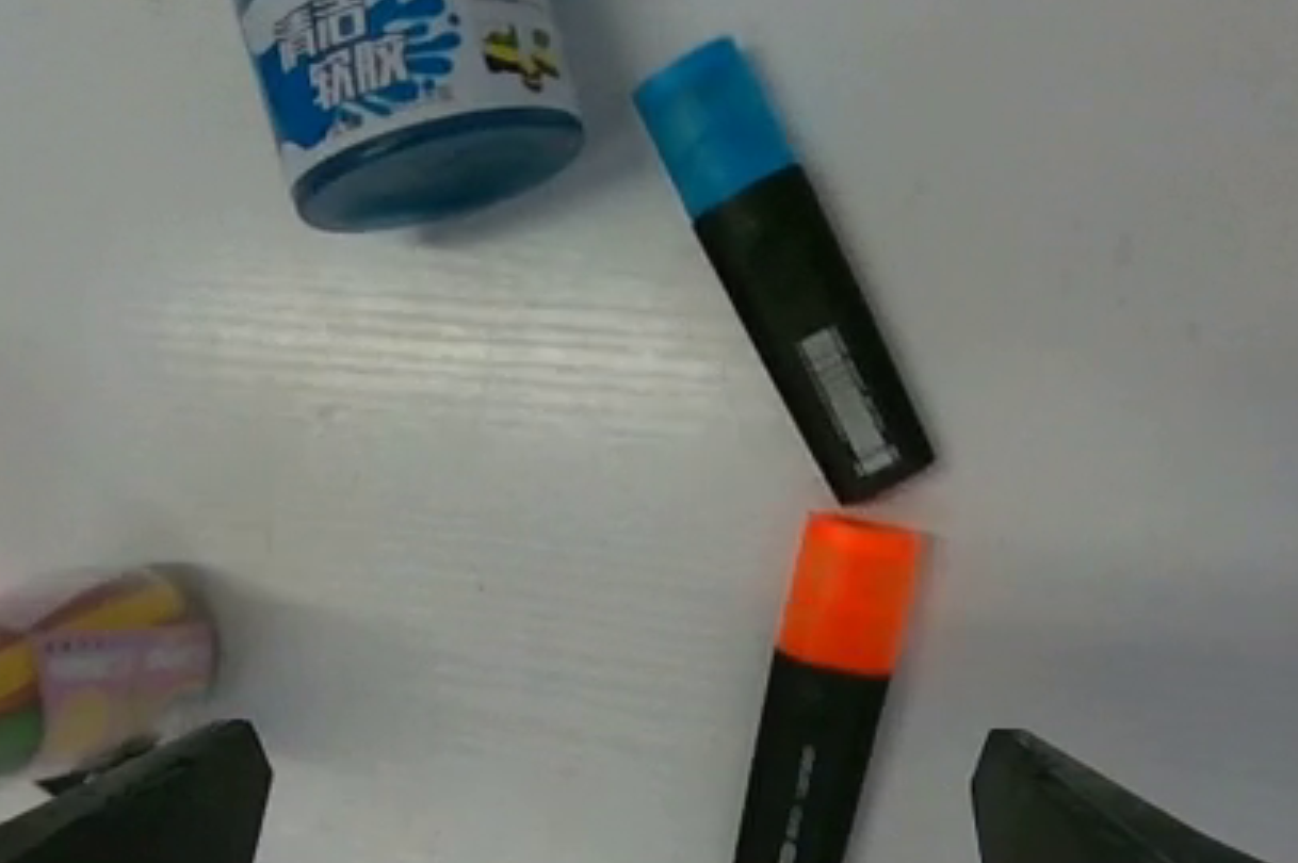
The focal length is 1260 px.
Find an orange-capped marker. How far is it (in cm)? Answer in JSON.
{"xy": [858, 570], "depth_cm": 27.9}
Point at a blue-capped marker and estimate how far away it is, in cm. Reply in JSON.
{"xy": [772, 244], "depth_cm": 27.2}
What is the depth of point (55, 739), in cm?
27.5
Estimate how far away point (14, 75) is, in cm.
32.3
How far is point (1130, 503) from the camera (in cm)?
27.7
